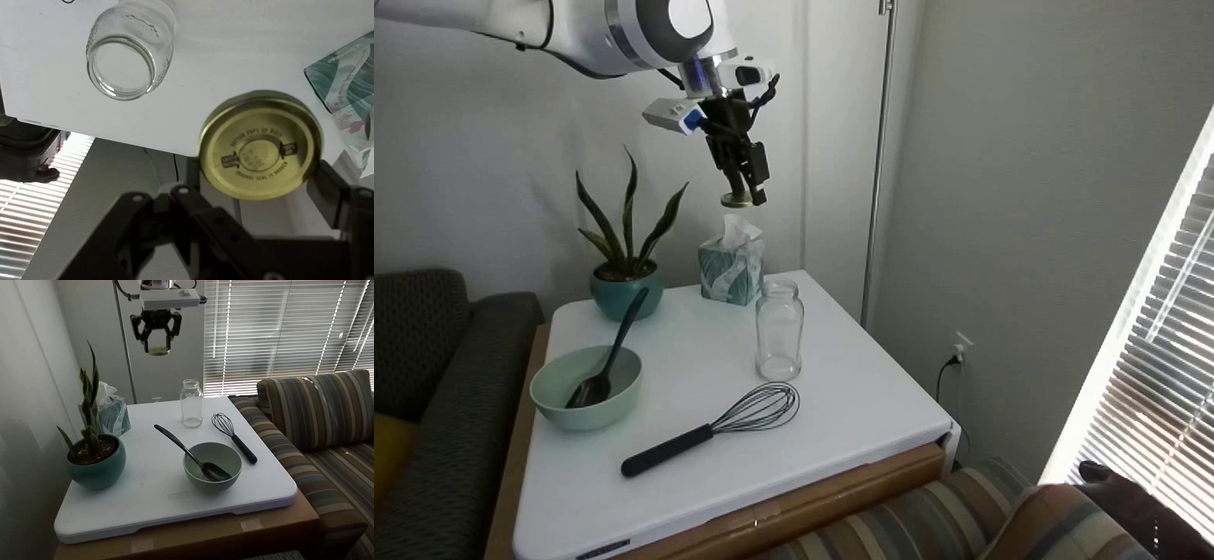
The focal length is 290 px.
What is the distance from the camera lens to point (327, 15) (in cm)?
37.8

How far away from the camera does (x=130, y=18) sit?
0.263 metres

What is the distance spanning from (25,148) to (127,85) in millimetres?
686

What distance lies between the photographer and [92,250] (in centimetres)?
8.8

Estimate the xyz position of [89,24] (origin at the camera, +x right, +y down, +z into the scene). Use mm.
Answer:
(-135, -161, 410)

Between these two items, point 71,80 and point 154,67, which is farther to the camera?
point 71,80

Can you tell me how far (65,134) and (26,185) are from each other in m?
0.203

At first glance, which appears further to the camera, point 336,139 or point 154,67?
point 336,139

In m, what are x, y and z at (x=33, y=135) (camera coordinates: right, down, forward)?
(-0.423, -0.013, 0.822)

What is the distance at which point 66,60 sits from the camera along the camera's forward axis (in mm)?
444

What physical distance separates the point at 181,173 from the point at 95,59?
28.61 inches

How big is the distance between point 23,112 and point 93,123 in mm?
116

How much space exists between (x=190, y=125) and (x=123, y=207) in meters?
0.402

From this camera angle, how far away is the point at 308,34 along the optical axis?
0.395 metres

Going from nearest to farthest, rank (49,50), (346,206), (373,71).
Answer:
(346,206) < (373,71) < (49,50)

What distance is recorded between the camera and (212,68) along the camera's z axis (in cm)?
43.7

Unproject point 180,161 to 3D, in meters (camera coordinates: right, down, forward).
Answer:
(-0.021, 0.075, 0.993)

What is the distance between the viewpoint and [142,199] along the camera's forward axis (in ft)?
0.371

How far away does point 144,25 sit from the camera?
266 mm

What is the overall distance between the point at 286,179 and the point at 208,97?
0.330 m

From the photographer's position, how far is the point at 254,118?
14.2cm

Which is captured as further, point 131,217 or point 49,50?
point 49,50

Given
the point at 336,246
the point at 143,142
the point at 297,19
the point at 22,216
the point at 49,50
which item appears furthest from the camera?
the point at 22,216
